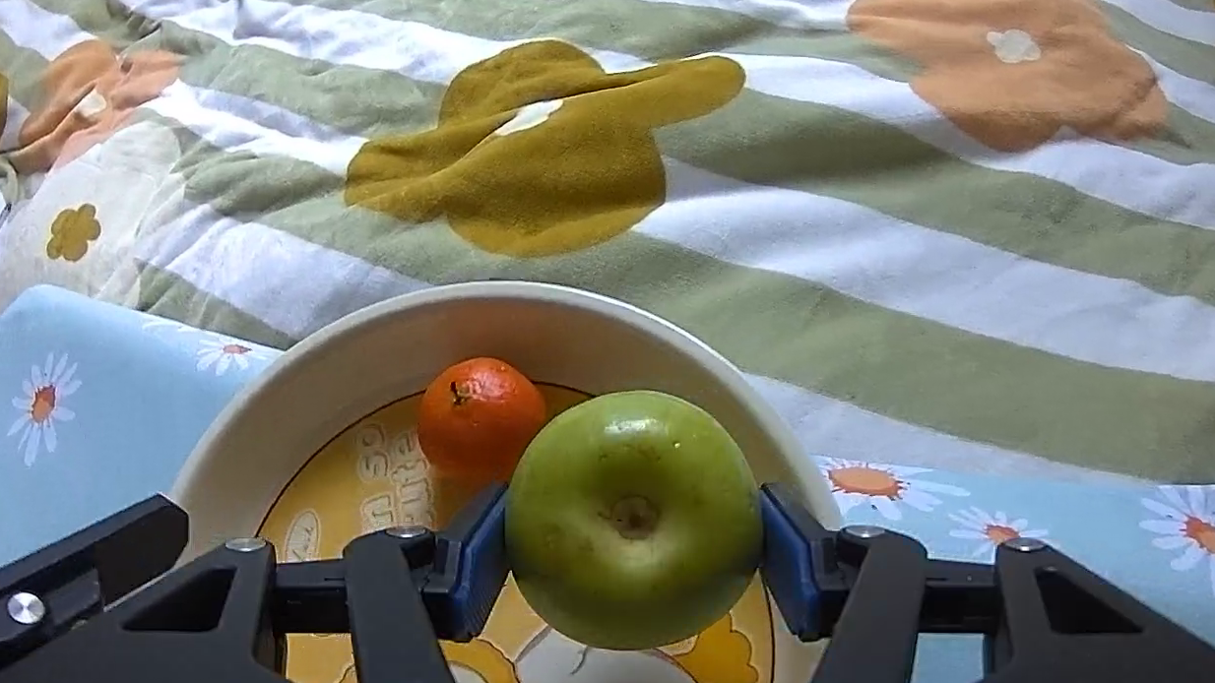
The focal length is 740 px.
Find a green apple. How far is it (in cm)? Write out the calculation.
Position in the image: (632, 507)
Edges: (625, 391), (640, 649)
Span in the image = sqrt((640 - 625)**2 + (649 - 391)**2) = 258 px
Actual span ~ 4.3 cm
Depth = focal length * actual span / span in the image = 740 * 4.3 / 258 = 12.3 cm
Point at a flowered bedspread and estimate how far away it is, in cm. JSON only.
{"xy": [950, 120], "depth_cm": 47.5}
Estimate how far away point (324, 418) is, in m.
0.21
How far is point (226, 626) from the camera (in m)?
0.07
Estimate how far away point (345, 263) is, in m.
0.48
